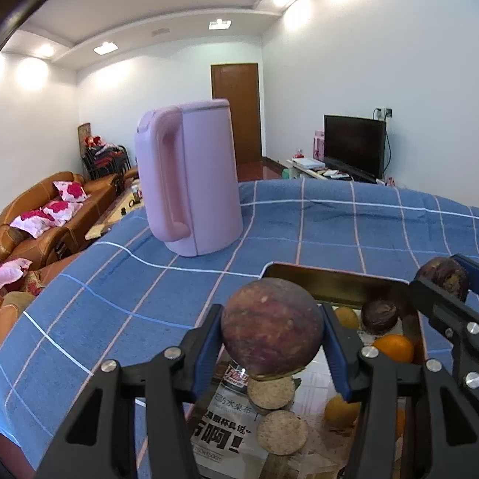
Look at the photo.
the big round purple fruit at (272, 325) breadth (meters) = 0.045
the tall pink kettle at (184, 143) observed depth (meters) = 0.233
